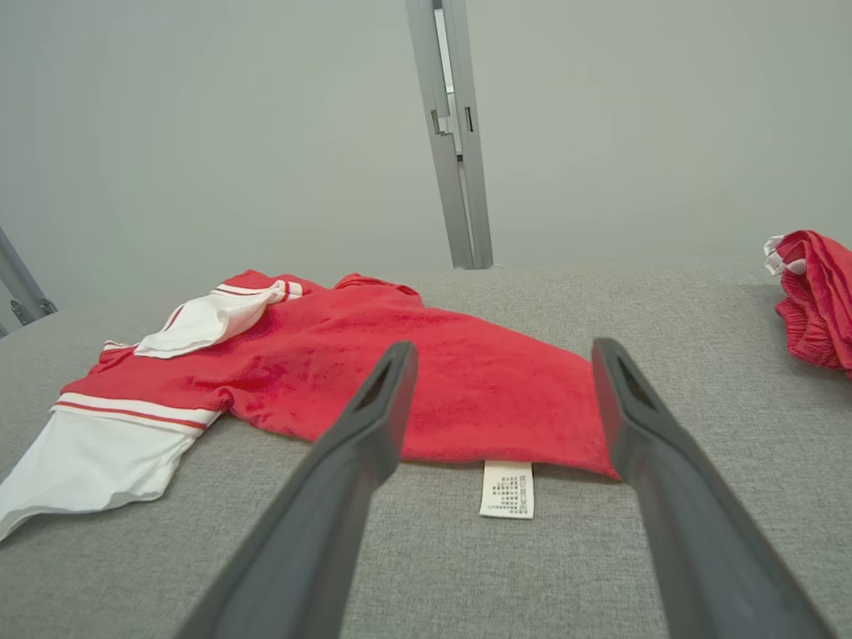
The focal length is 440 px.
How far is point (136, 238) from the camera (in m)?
0.85
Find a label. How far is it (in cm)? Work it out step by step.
Location: (507, 488)
Opposite edges: (506, 517), (509, 462)
Span in pixels = sqrt((509 - 506)**2 + (517 - 462)**2) = 55 px
True span ~ 2.8 cm
Distance from the camera = focal length * true span / span in pixels = 440 * 2.8 / 55 = 22.4 cm
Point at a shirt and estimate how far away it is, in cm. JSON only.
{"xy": [453, 373], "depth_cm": 26.3}
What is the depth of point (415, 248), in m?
0.79
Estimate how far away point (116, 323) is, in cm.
45.0
